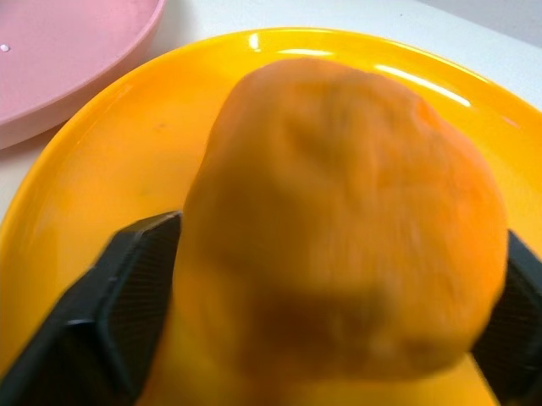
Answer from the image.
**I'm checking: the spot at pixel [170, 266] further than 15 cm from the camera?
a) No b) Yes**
a) No

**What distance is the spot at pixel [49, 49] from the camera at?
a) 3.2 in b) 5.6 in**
b) 5.6 in

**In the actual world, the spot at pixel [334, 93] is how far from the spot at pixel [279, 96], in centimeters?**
1.1 cm

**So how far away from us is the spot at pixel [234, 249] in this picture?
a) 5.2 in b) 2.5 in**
b) 2.5 in

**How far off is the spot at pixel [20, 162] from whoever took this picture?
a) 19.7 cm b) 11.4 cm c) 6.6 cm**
b) 11.4 cm

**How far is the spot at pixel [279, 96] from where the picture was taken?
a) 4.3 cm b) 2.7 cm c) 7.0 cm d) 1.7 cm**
c) 7.0 cm

